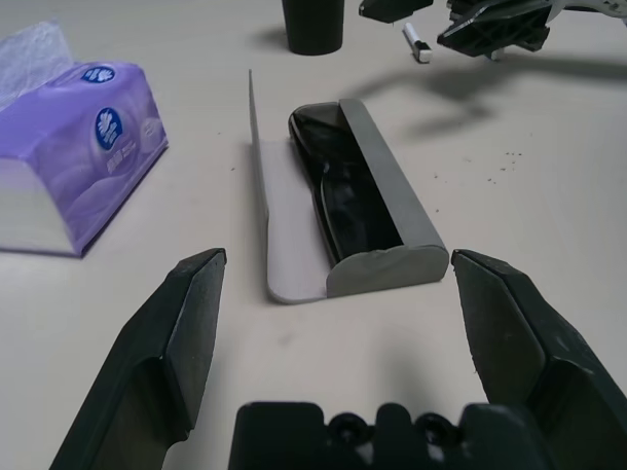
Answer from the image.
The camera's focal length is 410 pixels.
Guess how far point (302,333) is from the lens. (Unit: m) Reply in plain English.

Looks like 0.180 m.

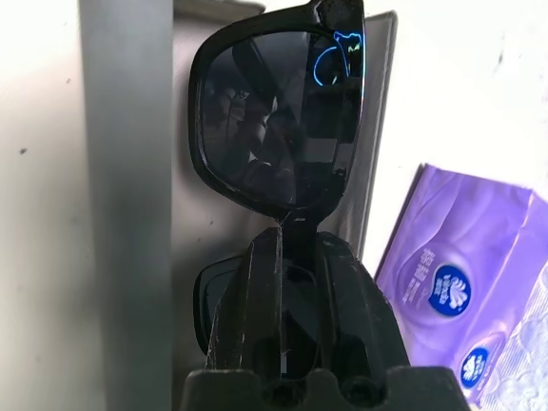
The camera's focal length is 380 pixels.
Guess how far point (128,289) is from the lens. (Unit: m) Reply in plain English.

Looks like 0.122 m.

